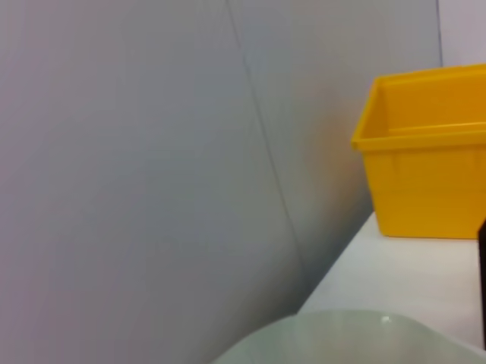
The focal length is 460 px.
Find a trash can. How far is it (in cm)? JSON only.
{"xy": [425, 166], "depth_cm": 39.9}
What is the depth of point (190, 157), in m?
0.342
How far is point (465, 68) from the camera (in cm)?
45.8
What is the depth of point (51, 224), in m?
0.266
